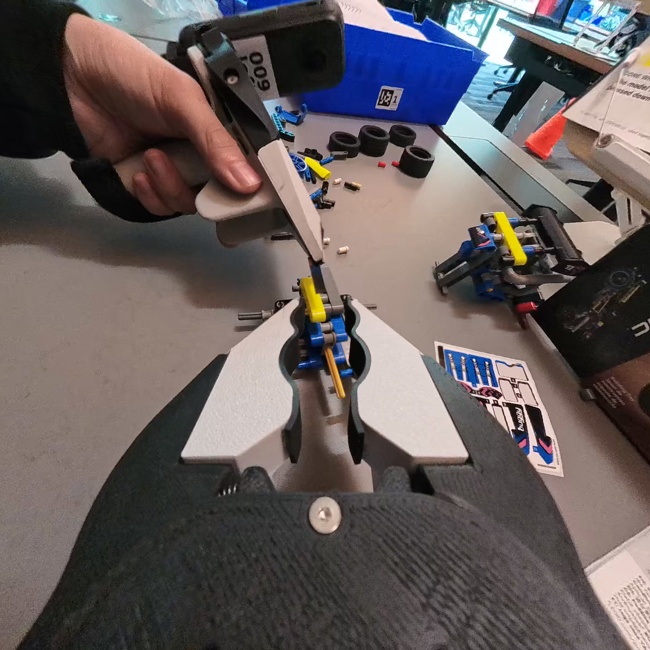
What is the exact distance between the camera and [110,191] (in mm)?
172

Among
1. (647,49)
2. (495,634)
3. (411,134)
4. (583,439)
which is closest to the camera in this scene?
(495,634)

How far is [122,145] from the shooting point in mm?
171

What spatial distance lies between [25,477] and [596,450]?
1.101ft

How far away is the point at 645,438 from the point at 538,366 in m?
0.074

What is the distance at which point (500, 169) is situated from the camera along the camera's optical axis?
1.465ft

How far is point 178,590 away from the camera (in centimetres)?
4.1

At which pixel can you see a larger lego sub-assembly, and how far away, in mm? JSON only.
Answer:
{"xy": [506, 260], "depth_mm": 202}

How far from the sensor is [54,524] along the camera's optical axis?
12.0cm

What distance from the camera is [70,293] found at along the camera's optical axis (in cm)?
18.3

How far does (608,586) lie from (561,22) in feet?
15.141

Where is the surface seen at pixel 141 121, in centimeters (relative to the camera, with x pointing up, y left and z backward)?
(11.9, 10.7, -15.9)

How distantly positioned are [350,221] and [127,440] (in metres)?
0.259

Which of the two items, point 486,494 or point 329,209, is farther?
point 329,209

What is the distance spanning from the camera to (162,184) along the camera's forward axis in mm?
171

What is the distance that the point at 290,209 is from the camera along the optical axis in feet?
0.479

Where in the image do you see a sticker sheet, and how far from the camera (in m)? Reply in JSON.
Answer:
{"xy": [499, 397], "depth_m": 0.200}

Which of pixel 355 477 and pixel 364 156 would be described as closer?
pixel 355 477

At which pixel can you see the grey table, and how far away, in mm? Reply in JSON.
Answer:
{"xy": [105, 351], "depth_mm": 166}

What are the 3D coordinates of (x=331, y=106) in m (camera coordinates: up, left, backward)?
(0.345, -0.010, -0.431)

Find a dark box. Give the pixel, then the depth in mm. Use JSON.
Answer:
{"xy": [605, 316], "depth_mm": 200}

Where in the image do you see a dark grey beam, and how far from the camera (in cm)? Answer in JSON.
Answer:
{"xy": [327, 281], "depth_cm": 15.5}

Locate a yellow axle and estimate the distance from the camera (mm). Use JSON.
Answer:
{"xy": [334, 376], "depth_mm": 150}
